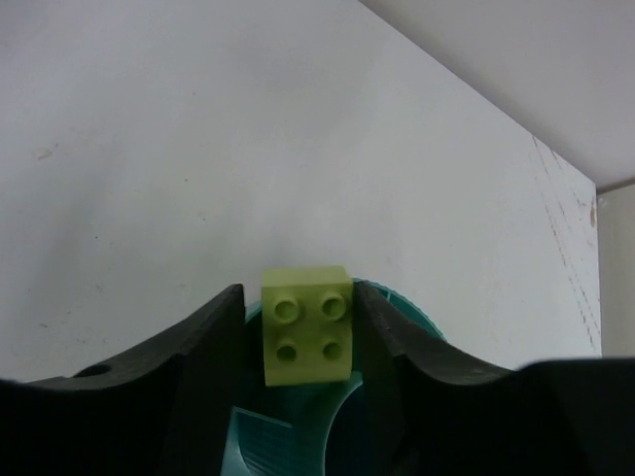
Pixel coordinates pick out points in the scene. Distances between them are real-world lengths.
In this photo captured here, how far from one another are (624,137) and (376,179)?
0.331 m

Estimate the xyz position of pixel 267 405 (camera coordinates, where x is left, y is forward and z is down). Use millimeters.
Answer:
(22, 174, 72)

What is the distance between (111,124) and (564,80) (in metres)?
0.435

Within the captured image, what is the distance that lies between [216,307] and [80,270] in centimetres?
14.9

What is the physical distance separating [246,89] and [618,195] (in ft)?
1.620

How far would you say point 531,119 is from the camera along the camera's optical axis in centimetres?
47.9

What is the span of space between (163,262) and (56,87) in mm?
125

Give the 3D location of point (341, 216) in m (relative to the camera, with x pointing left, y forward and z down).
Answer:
(-0.019, 0.321, -0.017)

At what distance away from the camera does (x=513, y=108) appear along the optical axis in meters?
0.473

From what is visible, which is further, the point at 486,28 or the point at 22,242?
the point at 486,28

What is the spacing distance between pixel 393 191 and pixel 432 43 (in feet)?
0.624

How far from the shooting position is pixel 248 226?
0.281 metres

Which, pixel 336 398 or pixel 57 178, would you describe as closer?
pixel 336 398

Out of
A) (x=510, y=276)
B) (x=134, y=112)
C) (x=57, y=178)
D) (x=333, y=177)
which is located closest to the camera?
(x=57, y=178)

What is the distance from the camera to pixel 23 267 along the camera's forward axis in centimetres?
21.2

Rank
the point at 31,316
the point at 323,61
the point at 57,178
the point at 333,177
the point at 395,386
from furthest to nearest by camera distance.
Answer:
the point at 323,61, the point at 333,177, the point at 57,178, the point at 31,316, the point at 395,386

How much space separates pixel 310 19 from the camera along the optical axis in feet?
1.189

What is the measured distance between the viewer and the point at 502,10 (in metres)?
0.381

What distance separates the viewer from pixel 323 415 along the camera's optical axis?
15.2 centimetres

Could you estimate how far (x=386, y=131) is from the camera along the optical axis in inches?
14.55

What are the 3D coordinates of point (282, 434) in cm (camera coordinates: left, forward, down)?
(1.4, 16.7, 8.1)

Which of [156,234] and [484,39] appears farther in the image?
[484,39]

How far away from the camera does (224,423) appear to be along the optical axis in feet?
0.374
